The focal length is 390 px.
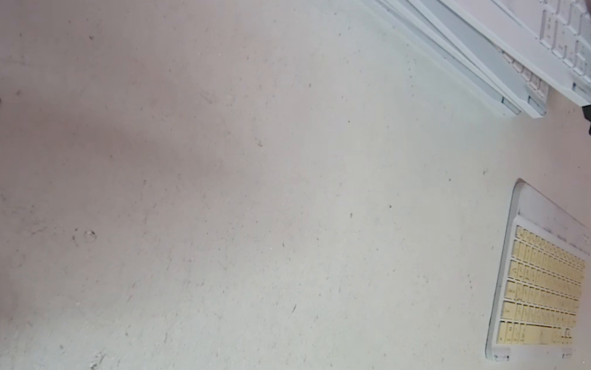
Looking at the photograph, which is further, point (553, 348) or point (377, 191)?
point (553, 348)

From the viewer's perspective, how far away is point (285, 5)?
0.182 m

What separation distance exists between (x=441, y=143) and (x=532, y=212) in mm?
170

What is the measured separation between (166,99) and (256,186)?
0.051m

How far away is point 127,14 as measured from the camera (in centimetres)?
13.4

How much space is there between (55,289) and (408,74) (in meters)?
0.215

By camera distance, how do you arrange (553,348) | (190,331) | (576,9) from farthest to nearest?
(553,348) → (576,9) → (190,331)

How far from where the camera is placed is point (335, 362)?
0.210 m

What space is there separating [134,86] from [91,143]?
0.95 inches

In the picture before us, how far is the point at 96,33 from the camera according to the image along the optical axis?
0.416 feet

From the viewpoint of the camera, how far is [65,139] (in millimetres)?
120

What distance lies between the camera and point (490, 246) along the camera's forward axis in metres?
0.338

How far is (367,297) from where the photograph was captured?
0.746 ft

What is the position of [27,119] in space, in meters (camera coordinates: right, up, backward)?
(-0.081, 0.018, -0.112)

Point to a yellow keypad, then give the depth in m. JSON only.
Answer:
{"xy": [542, 290], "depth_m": 0.417}

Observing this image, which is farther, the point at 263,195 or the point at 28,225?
the point at 263,195

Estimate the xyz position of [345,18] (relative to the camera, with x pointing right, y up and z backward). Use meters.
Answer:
(0.023, 0.076, -0.210)

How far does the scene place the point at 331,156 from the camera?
0.204 meters
